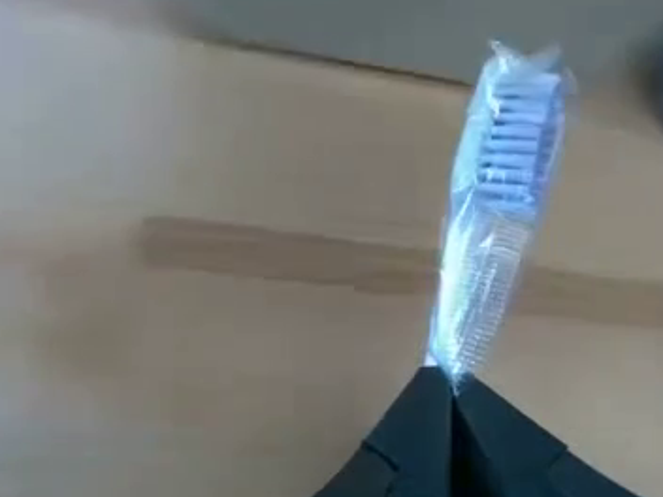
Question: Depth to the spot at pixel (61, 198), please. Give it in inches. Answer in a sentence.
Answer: Relative to the camera, the spot at pixel (61, 198) sits at a depth of 5.3 inches.

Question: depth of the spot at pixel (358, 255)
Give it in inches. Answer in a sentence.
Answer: The distance from the camera to the spot at pixel (358, 255) is 5.6 inches.

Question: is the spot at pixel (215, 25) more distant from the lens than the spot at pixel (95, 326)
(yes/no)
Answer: Yes.

